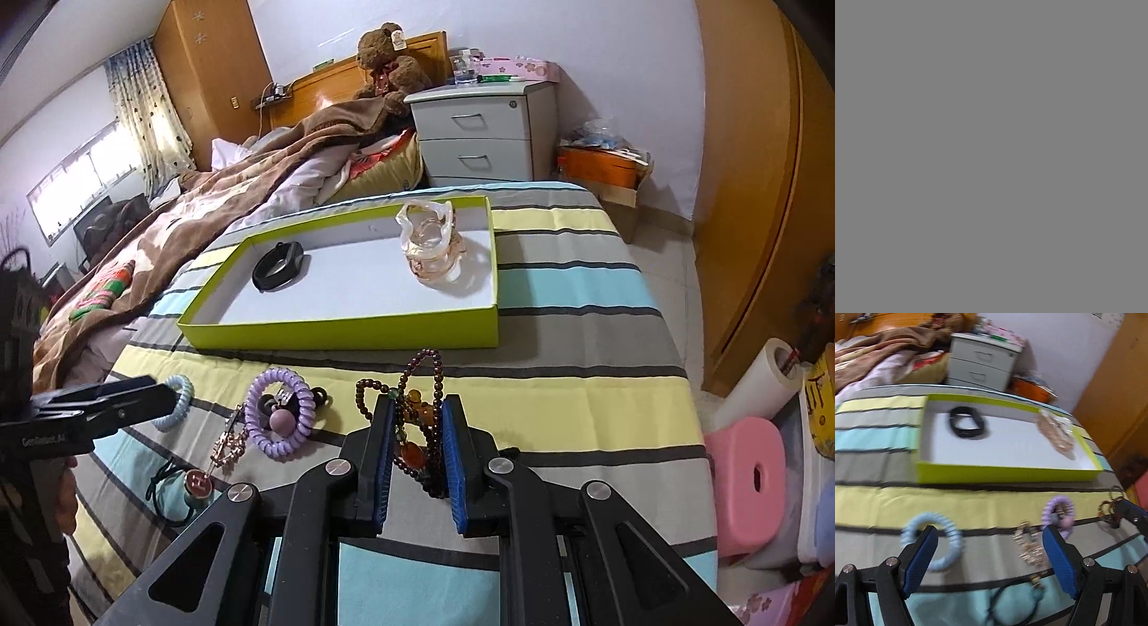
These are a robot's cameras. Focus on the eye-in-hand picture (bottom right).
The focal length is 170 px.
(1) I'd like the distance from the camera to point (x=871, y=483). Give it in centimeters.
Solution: 14.6 cm
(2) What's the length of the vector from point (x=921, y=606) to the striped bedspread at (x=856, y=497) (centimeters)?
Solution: 12.4 cm
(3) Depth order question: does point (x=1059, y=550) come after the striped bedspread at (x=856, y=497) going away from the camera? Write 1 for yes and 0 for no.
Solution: 0
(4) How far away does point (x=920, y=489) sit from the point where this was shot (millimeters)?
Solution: 161 mm
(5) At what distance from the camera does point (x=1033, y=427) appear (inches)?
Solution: 12.0 in
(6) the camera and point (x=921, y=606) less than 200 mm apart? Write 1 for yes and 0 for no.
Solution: 1
